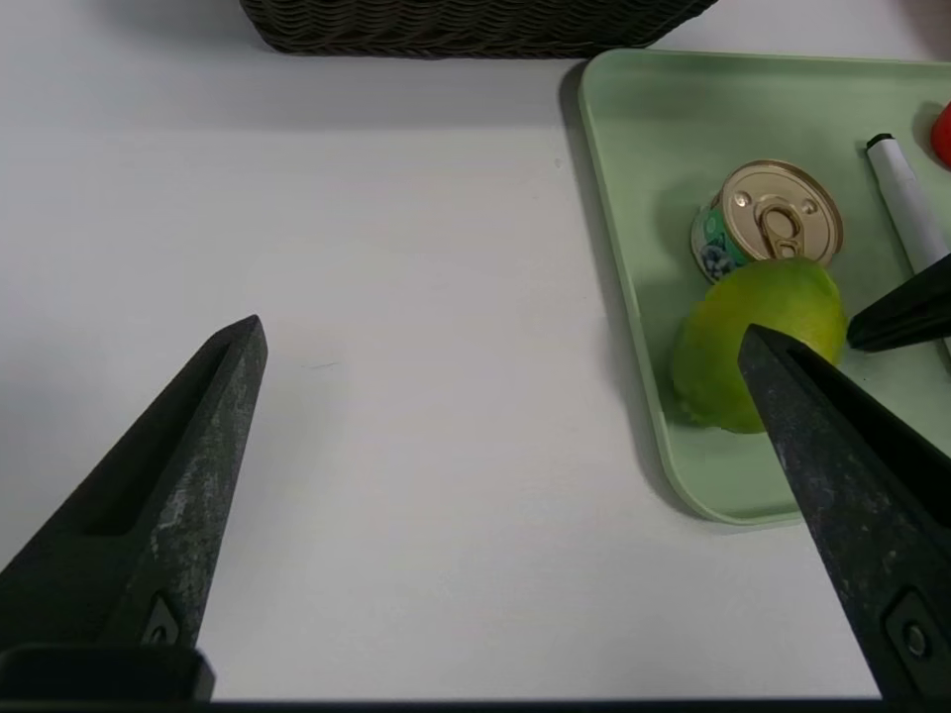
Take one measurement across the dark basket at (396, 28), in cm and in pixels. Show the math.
Physical span: about 22.4 cm
Opposite edges: (257, 28), (674, 28)
Span in pixels = 674 - 257 = 417 px
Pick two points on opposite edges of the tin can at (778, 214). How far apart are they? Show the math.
Physical span: about 7.3 cm
Opposite edges: (692, 228), (835, 206)
Span in pixels = sqrt((835 - 692)^2 + (228 - 206)^2) = 145 px
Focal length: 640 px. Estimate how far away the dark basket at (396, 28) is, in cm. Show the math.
Depth = focal length * physical span / span in pixels = 640 * 22.4 / 417 = 34.4 cm
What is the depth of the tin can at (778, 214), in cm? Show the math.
Depth = focal length * physical span / span in pixels = 640 * 7.3 / 145 = 32.2 cm
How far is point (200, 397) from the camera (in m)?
0.10
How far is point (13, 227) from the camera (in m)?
0.28
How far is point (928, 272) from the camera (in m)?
0.27
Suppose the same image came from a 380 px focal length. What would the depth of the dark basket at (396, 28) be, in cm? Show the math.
Depth = focal length * physical span / span in pixels = 380 * 22.4 / 417 = 20.4 cm
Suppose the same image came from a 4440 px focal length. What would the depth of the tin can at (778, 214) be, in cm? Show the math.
Depth = focal length * physical span / span in pixels = 4440 * 7.3 / 145 = 223.5 cm
